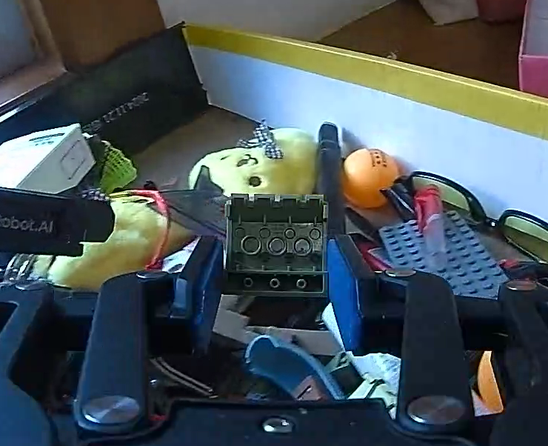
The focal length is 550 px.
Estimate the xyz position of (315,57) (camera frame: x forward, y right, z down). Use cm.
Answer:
(38.4, 3.0, -11.9)

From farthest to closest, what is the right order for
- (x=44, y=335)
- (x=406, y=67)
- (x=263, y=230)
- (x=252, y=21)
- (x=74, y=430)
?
(x=252, y=21), (x=406, y=67), (x=263, y=230), (x=44, y=335), (x=74, y=430)

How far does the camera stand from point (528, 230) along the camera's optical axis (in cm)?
28.1

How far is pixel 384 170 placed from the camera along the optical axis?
0.354 meters

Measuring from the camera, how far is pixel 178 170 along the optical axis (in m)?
0.468

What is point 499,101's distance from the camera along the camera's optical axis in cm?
28.1

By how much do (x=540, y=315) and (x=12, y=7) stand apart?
56.1 centimetres

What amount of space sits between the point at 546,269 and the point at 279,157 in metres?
0.190

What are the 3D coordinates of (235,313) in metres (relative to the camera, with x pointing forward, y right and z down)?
(0.254, -0.018, 0.042)

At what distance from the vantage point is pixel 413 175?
13.47 inches

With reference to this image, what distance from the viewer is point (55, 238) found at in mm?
173

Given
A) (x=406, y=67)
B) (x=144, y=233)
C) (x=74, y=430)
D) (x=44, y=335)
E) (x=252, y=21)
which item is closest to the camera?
(x=74, y=430)

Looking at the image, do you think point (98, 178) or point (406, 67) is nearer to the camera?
point (406, 67)

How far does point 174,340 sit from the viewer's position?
0.093 meters

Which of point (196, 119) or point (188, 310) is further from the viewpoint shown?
point (196, 119)

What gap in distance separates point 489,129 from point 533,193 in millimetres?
45

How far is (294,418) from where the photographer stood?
62mm

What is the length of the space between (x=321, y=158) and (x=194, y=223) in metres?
0.119

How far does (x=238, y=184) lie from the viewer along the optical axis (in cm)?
36.4

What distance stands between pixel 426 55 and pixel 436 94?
0.254 meters

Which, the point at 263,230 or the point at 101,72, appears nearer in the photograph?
the point at 263,230

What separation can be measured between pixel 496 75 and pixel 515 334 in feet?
1.527

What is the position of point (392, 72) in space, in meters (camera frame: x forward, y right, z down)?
(0.336, 0.076, -0.094)
